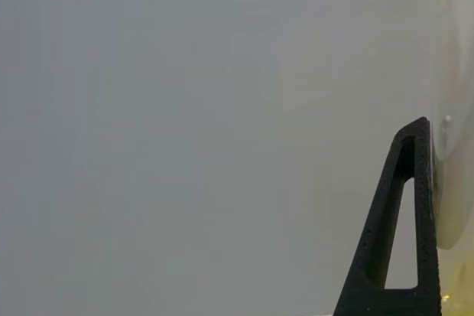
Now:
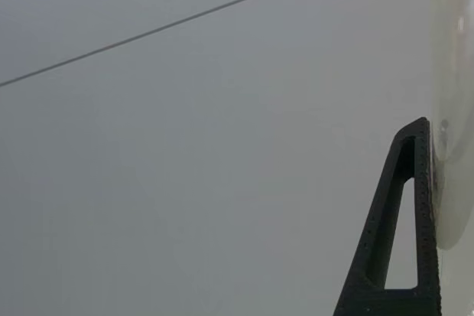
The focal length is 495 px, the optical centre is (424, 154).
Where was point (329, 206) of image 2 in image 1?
[208, 166]
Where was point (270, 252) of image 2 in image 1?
[126, 202]
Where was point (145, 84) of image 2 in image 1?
out of view
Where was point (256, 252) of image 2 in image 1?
[109, 199]
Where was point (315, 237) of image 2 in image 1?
[185, 195]
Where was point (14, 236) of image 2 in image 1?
out of view
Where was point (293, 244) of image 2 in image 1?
[157, 198]
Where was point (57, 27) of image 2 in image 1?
out of view
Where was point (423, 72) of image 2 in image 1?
[333, 55]
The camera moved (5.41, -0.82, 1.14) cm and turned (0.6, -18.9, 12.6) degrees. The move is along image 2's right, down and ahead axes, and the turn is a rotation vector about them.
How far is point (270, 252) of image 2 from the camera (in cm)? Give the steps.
In image 1: (126, 202)
Lens distortion: small
With the camera's turn undone = (126, 202) rotated by (-0.6, 18.9, -12.6) degrees = (331, 241)
Shift in x = 331 - 270 = 61 px
Pixels from centre = 331 - 424 = -93 px
Depth = (focal length × move right - pixels from centre × move ahead) / shift = (495 × 5.41 - (-93) × 1.14) / 61 = (2677.95 - (-106.02)) / 61 = 2783.97 / 61 = 45.6 cm
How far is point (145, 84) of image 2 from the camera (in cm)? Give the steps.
In image 1: out of view, so can't triangulate
Estimated depth ≈ 55.4 cm
